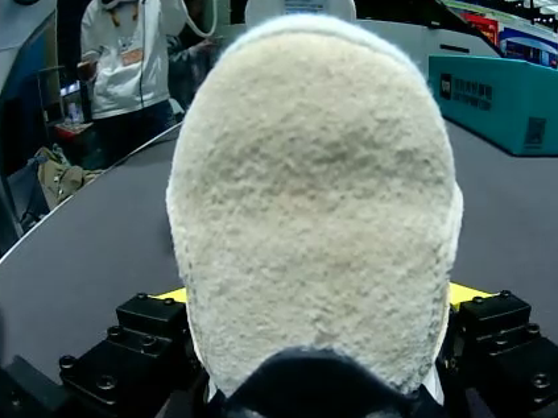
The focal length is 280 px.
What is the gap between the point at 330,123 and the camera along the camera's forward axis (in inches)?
1.96

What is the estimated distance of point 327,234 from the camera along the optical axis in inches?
2.06

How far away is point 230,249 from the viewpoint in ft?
0.186

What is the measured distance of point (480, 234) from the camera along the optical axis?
167 millimetres

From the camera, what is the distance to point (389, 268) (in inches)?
2.05

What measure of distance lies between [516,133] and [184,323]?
42.9 cm

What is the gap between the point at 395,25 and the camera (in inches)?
77.04

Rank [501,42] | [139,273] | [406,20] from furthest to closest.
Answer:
[501,42]
[406,20]
[139,273]

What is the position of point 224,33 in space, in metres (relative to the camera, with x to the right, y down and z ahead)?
(-0.562, -1.587, 2.188)

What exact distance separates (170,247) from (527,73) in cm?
45.2

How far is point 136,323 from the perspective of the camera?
0.236 feet

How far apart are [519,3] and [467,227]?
6.774 metres

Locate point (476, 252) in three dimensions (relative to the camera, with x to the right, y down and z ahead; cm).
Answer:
(13.0, 3.3, 15.2)

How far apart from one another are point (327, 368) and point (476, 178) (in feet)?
0.937

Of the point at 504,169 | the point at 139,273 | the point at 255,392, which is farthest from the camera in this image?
the point at 504,169

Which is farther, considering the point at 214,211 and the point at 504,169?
the point at 504,169

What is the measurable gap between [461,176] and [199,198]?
0.951 feet

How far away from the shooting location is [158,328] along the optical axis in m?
0.071

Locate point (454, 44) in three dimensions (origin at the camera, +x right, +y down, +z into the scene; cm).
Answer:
(163.7, -157.6, 194.0)

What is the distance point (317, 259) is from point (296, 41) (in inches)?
1.72

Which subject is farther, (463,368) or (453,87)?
(453,87)

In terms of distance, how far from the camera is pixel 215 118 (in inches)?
2.15

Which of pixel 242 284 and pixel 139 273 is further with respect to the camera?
pixel 139 273
